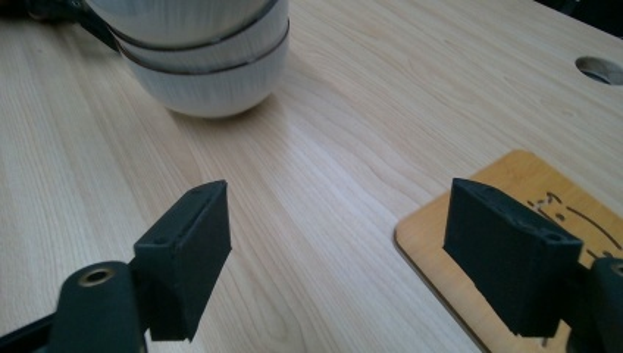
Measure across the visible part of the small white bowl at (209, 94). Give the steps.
Real span ≈ 9.0 cm
Opposite edges: (142, 86), (281, 71)
Apparent span = √((281 - 142)² + (86 - 71)²) = 140 px
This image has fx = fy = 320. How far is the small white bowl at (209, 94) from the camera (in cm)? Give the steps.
Distance = focal length · real span / apparent span = 320 · 9.0 / 140 = 20.6 cm
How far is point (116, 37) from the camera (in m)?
0.18
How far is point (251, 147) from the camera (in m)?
0.23
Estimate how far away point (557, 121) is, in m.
0.27
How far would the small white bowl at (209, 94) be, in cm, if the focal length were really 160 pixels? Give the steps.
Distance = focal length · real span / apparent span = 160 · 9.0 / 140 = 10.3 cm
